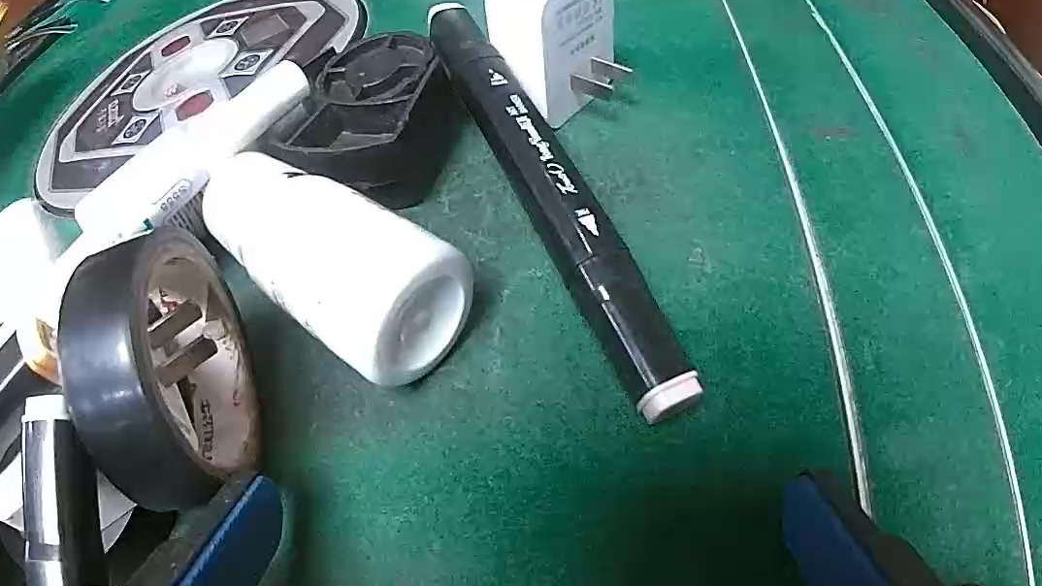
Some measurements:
How far should the jaws open to grab the black marker?
=> 1.6 cm
Is it the black square lid or the white bottle that's closer to the camera?
=> the white bottle
Do you think the green felt table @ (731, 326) or the white plug charger is closer to the camera?
=> the green felt table
